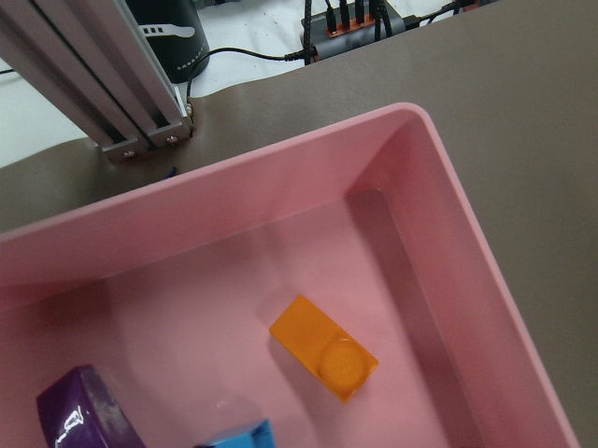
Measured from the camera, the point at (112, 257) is 28cm away.
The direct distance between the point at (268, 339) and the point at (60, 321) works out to 15cm.
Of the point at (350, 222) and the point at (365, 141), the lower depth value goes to the point at (365, 141).
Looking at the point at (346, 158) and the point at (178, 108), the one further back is the point at (178, 108).
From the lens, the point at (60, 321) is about 30cm away.
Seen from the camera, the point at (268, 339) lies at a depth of 29cm.
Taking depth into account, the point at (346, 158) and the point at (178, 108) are 13cm apart.
